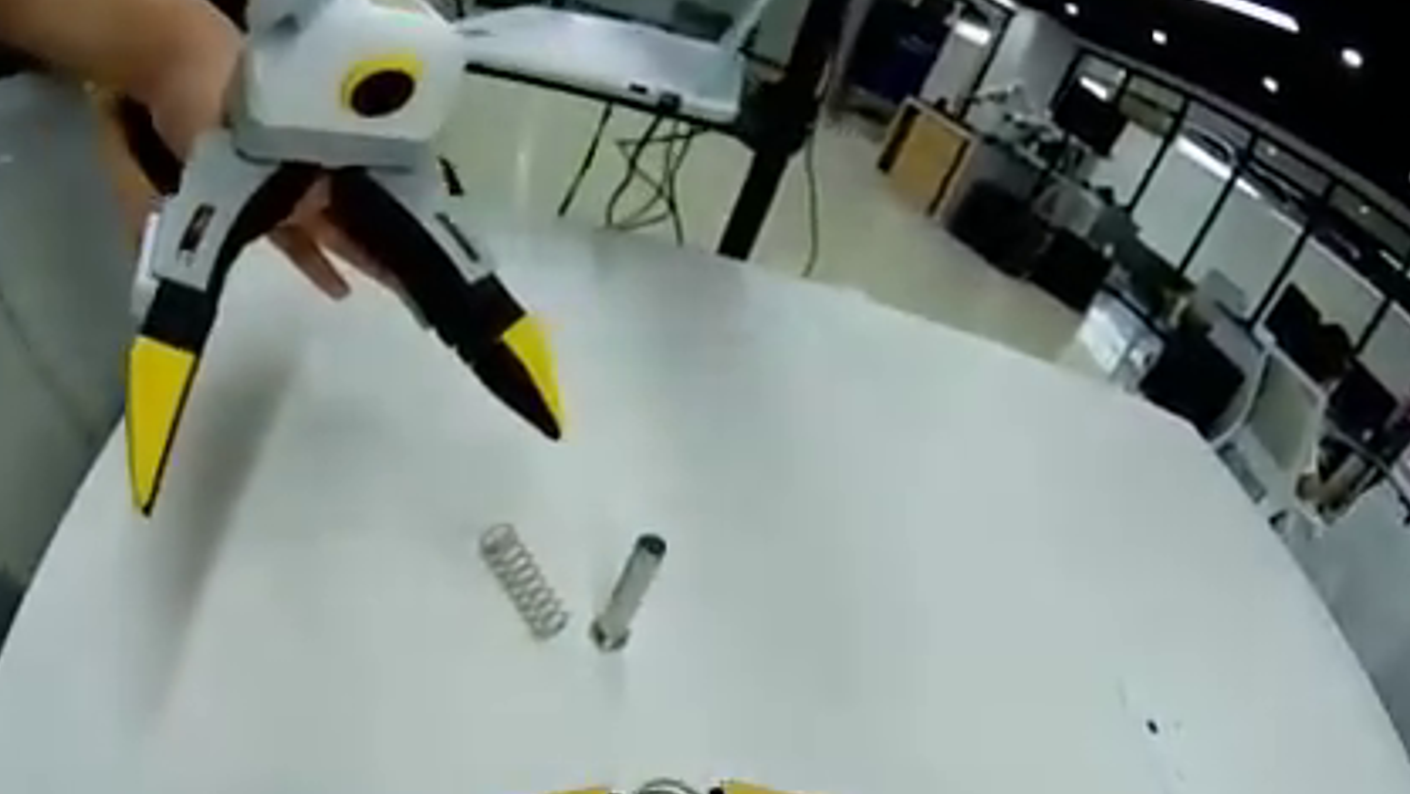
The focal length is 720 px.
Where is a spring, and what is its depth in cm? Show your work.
Location: (502, 545)
Edge pixels: (490, 527), (556, 633)
Apparent size = √((556 − 490)² + (633 − 527)²) = 125 px
Real size ≈ 5.3 cm
Distance from the camera = focal length × real size ÷ apparent size = 720 × 5.3 ÷ 125 = 30.5 cm
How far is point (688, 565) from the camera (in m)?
0.33
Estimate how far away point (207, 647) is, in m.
0.22
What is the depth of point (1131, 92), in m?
4.29
